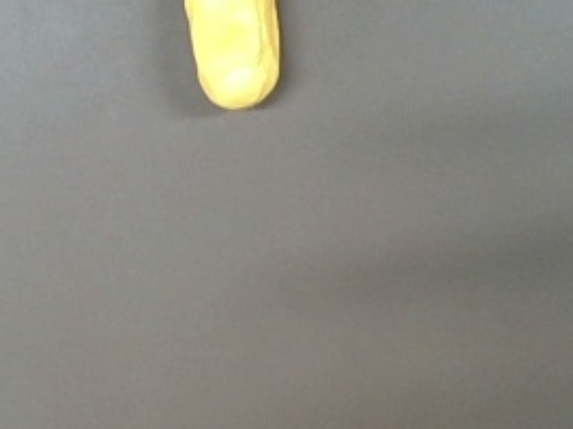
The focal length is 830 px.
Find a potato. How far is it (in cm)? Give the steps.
Position in the image: (232, 31)
Endpoints: (189, 42), (280, 25)
Size in pixels = sqrt((280 - 189)**2 + (42 - 25)**2) = 93 px
Real size ~ 5.8 cm
Distance = focal length * real size / size in pixels = 830 * 5.8 / 93 = 51.8 cm
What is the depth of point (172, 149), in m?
0.573
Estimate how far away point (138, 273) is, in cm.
59.1
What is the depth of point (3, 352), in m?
0.607
